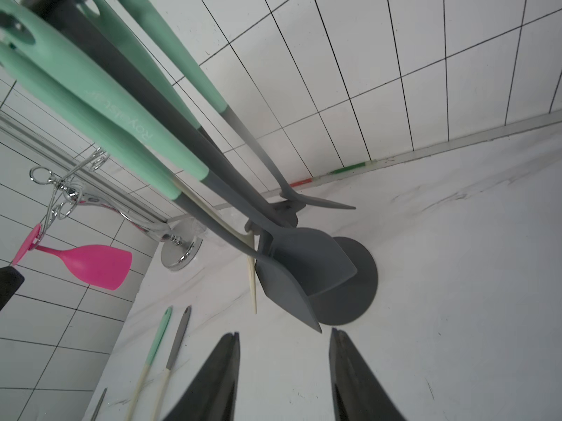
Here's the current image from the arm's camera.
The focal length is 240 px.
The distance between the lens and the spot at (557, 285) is 25.6 cm.
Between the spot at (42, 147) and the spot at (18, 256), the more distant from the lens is the spot at (42, 147).
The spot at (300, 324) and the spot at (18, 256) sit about 51.8 cm from each other.
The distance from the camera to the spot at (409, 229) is 37.0 cm.
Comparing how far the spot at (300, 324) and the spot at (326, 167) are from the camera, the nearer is the spot at (300, 324).
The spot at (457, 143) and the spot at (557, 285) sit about 24.8 cm from each other.
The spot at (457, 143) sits 41.7 cm from the camera.
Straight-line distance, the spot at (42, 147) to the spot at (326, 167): 73.9 cm.
